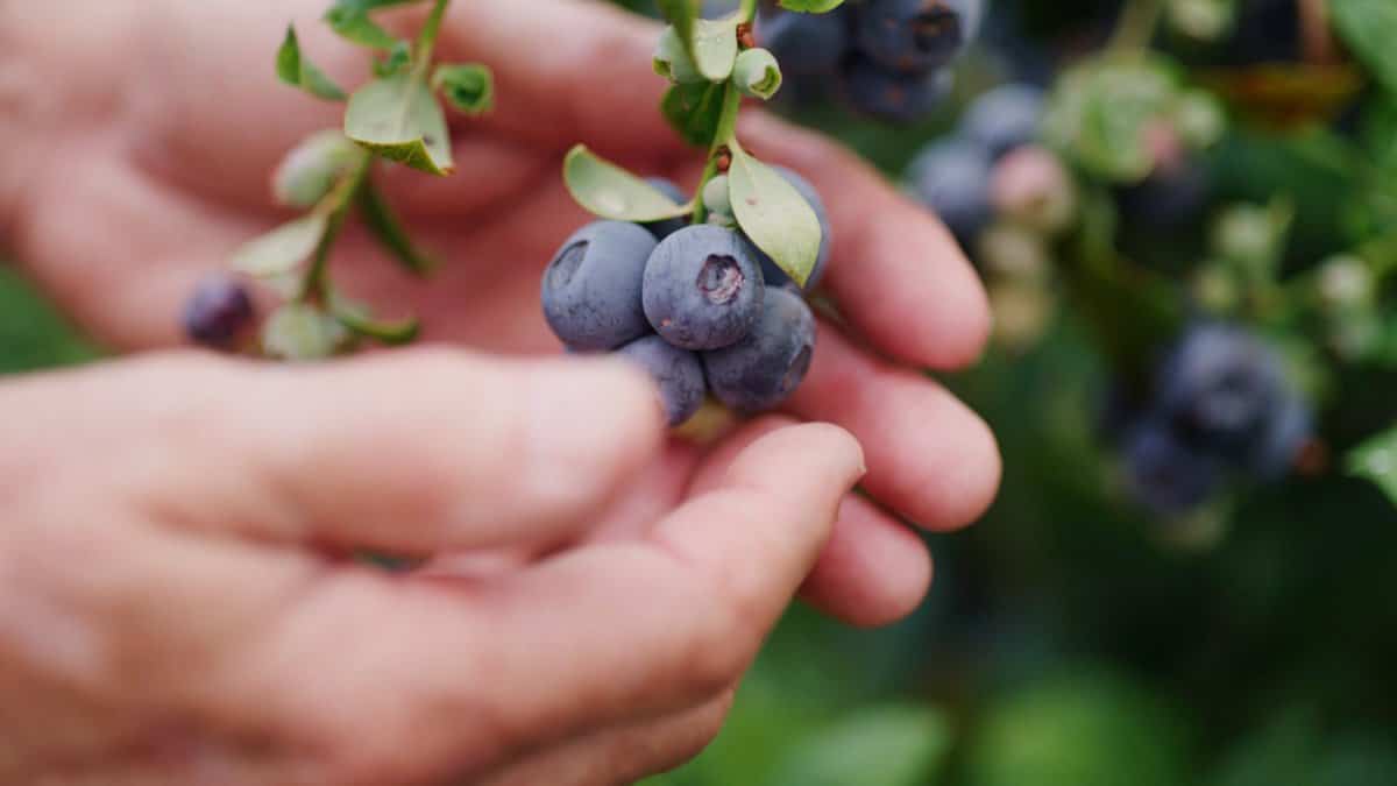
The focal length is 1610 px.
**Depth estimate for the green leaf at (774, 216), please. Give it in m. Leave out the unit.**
0.218

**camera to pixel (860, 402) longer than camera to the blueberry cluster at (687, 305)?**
Yes

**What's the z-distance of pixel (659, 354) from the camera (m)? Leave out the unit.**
0.225

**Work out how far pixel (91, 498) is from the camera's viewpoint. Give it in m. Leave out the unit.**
0.183

